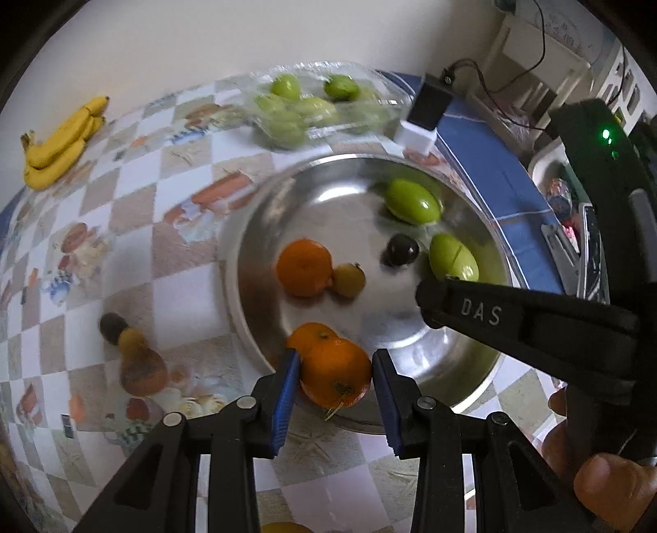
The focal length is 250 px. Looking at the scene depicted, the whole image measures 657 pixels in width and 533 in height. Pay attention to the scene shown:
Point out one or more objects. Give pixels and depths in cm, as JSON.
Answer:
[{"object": "steel bowl", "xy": [329, 181], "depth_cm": 21.7}, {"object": "orange", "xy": [335, 377], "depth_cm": 11.3}]

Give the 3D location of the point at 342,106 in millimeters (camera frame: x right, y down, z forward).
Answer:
(11, -203, 228)

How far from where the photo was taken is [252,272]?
0.571 feet

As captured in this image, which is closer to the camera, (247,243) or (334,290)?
(247,243)

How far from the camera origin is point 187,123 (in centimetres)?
24.9

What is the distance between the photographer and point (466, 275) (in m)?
0.182

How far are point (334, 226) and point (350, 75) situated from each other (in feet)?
0.962

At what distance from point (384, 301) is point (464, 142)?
0.311 meters

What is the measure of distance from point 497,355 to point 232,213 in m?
0.256

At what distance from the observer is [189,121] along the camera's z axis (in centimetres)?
25.0

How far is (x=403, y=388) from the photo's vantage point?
9.0cm

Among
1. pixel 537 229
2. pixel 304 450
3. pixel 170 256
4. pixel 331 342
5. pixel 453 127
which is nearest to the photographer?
pixel 331 342

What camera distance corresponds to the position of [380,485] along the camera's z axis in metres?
0.147

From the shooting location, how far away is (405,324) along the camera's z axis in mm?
197

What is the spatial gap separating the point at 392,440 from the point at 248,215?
0.169 meters

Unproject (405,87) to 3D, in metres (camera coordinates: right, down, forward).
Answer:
(0.134, -0.373, 0.343)

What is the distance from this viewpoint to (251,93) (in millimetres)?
228
